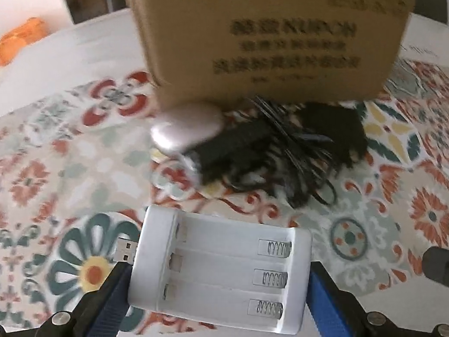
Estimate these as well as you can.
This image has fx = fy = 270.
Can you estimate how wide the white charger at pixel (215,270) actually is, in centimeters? Roughly 4.5 centimeters.
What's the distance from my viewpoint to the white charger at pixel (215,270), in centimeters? 10.8 centimeters, roughly.
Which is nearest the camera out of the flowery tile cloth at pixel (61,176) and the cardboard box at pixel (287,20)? It's the cardboard box.
